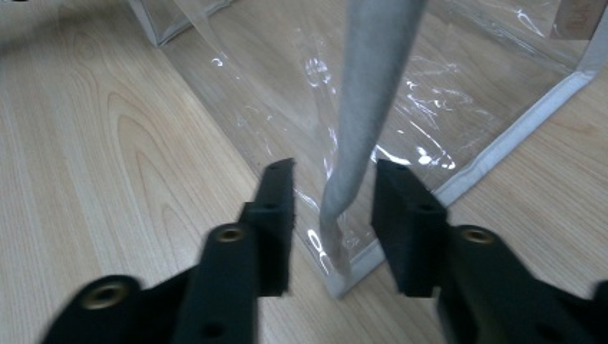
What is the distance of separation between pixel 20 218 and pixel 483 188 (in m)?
0.28

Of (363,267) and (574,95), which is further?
(574,95)

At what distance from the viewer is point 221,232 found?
0.241 feet

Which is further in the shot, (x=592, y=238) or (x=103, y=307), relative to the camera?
(x=592, y=238)

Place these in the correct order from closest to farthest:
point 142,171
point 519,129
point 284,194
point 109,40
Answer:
point 284,194 → point 519,129 → point 142,171 → point 109,40

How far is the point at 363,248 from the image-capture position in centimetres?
16.3

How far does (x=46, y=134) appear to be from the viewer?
23.1cm

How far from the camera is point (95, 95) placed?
9.61 inches

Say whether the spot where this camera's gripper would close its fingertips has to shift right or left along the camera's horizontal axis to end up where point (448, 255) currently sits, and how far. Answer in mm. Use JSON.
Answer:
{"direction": "right", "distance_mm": 25}

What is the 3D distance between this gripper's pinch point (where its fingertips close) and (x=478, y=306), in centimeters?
6.3

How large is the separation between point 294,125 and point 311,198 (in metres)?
0.05

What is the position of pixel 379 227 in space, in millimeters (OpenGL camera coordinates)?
(25, -18, -103)

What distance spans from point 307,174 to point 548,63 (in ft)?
0.57

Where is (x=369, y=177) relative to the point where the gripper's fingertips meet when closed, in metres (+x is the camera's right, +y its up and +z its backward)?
(0.030, 0.003, -0.071)

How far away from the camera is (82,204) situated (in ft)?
0.65

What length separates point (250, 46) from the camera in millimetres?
247

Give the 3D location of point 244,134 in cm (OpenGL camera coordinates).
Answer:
(-3.9, 2.5, -20.7)

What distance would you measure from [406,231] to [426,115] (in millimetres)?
139

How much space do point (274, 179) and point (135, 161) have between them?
156 mm

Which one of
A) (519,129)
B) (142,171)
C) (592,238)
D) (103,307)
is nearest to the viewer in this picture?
(103,307)

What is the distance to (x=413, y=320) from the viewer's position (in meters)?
0.14

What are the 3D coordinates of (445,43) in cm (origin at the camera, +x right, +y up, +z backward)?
(10.2, 9.2, -22.3)

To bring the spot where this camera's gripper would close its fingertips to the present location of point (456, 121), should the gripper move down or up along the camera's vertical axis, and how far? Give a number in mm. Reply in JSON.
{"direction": "up", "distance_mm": 38}

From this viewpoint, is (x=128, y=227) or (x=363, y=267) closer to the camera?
(x=363, y=267)

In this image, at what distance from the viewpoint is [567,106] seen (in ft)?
0.61

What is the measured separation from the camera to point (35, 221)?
197 millimetres

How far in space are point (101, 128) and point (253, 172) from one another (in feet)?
0.41
